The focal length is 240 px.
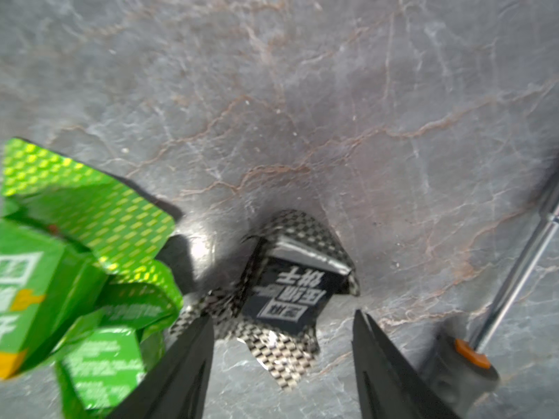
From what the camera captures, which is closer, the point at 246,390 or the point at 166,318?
the point at 166,318

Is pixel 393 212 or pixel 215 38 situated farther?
pixel 393 212

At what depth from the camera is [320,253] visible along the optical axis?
0.08m

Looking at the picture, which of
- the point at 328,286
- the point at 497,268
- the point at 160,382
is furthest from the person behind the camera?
the point at 497,268

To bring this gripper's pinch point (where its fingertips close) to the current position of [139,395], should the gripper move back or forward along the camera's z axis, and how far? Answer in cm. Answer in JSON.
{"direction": "back", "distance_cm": 3.6}

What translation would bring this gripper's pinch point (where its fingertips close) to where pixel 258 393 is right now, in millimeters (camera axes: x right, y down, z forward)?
(-12, 48, 38)

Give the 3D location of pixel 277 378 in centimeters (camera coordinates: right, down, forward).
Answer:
(-0.1, 7.1, 10.9)

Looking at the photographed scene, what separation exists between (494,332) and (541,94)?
0.11 m

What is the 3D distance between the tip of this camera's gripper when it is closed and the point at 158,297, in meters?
0.06

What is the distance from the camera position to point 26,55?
81 mm

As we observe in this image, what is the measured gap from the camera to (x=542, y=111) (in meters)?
0.10

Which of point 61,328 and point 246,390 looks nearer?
point 61,328

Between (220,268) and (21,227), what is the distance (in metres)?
0.07

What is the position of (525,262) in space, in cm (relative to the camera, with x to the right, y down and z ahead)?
(11.8, 2.4, 11.3)

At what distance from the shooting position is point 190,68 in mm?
85

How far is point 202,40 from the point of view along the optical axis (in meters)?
0.08

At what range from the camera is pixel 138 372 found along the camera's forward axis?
0.10 meters

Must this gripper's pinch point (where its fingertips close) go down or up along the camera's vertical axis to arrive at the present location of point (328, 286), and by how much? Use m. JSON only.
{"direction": "up", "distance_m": 0.022}

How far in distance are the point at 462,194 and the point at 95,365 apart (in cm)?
17.1

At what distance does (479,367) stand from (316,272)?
0.334 feet

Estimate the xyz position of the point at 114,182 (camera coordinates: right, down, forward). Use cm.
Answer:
(-6.6, -1.0, 9.4)

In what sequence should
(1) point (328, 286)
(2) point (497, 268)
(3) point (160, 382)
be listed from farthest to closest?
(2) point (497, 268)
(1) point (328, 286)
(3) point (160, 382)

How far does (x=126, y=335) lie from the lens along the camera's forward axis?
0.10 m

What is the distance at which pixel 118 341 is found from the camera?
9.7 centimetres

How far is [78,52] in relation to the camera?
3.22 inches

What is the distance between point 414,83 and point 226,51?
0.236 ft

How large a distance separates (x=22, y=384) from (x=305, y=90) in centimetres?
19.8
